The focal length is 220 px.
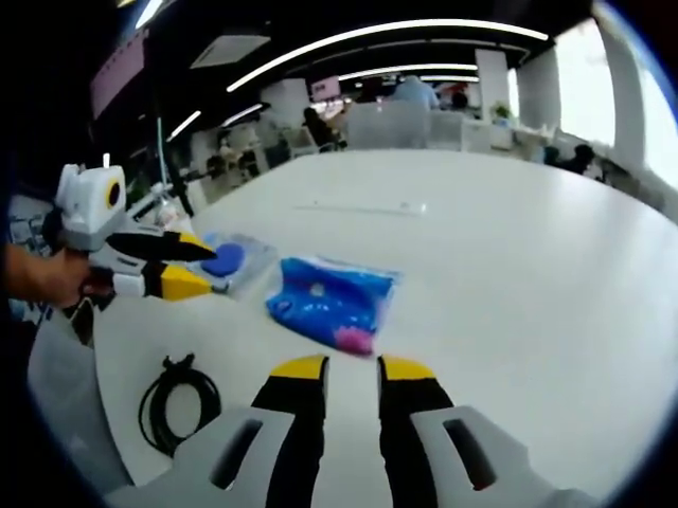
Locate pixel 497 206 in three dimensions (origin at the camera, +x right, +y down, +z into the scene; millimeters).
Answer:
(284, -98, 355)

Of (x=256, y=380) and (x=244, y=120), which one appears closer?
(x=256, y=380)

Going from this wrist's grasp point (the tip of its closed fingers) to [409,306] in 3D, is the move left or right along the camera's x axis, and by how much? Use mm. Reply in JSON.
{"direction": "right", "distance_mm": 51}

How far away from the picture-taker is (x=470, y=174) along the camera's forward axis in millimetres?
514

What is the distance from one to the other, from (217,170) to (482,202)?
237.47 inches

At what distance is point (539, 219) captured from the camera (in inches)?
11.83

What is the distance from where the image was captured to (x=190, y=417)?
137 mm

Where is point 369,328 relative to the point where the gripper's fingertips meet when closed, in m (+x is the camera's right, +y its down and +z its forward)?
(0.006, 0.006, 0.059)

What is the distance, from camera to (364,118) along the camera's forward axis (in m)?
1.071

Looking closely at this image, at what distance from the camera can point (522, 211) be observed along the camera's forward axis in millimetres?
330

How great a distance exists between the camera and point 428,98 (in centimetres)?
187.8

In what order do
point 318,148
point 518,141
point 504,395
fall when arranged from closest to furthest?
point 504,395 → point 318,148 → point 518,141

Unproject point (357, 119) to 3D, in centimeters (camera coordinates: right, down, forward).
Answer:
(4.8, -78.0, 109.0)

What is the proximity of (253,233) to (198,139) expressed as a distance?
20.747 ft

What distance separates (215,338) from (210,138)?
6.429 meters

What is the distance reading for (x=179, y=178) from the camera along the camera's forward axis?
25.53 inches

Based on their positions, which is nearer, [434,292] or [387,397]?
[387,397]

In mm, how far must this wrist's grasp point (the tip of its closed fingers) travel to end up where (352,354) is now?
70

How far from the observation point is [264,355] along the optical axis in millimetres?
199

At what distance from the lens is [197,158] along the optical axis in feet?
14.996

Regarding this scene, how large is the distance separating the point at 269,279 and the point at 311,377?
233 mm

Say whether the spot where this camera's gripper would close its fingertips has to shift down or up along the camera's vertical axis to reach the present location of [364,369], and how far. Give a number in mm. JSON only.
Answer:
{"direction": "down", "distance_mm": 40}

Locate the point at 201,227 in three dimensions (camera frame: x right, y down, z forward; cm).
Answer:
(-42.4, -8.9, 54.4)

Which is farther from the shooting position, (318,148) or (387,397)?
(318,148)

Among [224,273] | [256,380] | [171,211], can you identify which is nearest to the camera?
[256,380]

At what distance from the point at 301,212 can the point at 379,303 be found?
0.328 m

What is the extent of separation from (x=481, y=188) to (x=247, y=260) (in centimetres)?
49.8
